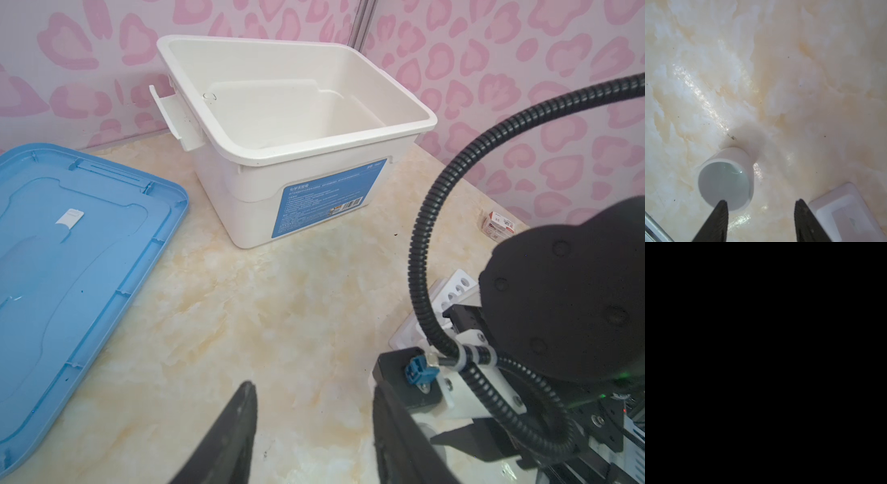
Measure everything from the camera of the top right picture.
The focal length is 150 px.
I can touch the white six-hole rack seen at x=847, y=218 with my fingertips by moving 0.076 meters right, 0.041 meters down and 0.020 meters forward.
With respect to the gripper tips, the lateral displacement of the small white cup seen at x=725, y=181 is 0.028 meters left.
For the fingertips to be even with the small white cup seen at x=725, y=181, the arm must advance 0.036 meters.
